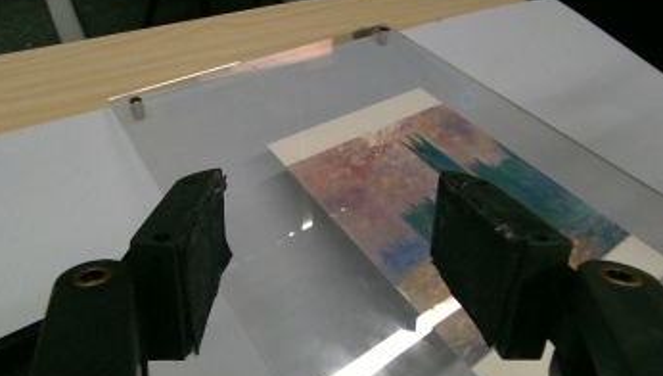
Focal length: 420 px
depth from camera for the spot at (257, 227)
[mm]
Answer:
226mm.
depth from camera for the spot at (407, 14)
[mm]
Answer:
461mm.
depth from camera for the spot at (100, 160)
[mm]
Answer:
245mm.
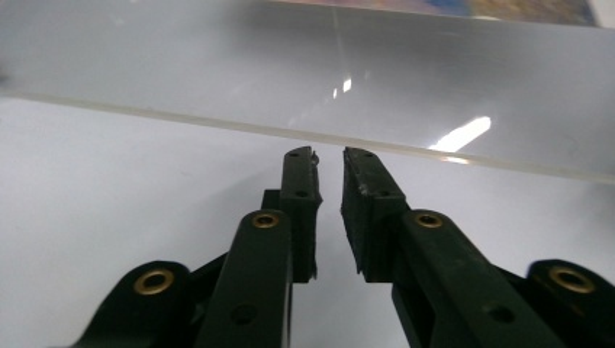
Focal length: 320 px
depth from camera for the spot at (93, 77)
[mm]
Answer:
146mm.
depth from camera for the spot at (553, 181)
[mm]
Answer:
161mm.
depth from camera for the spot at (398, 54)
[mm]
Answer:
184mm.
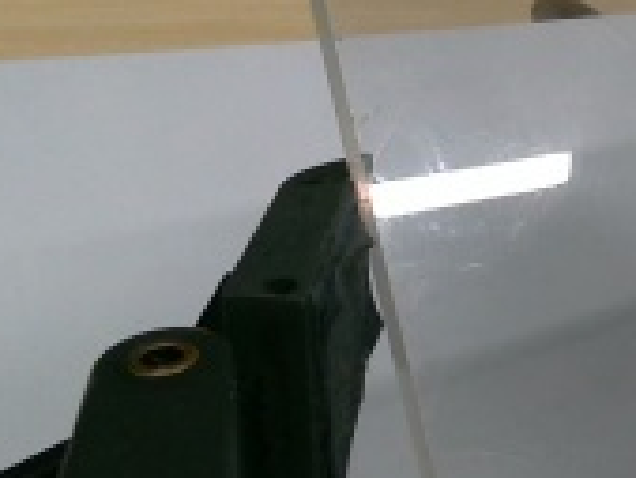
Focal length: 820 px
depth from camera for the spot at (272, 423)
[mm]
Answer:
79mm.
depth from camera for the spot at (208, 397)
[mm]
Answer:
69mm.
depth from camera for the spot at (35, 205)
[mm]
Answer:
266mm.
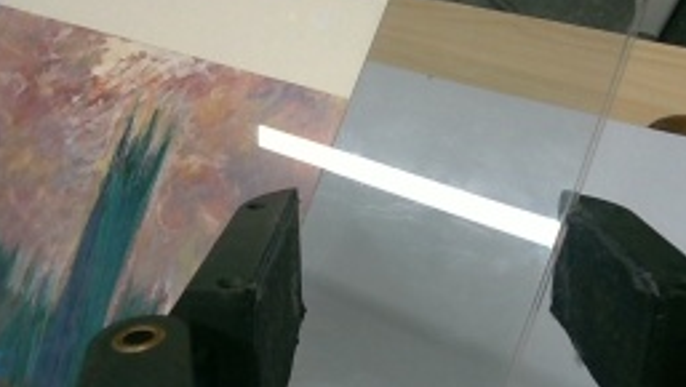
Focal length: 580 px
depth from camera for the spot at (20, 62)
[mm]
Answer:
178mm.
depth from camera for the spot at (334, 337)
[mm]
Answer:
118mm.
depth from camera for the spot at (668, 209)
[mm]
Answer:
256mm.
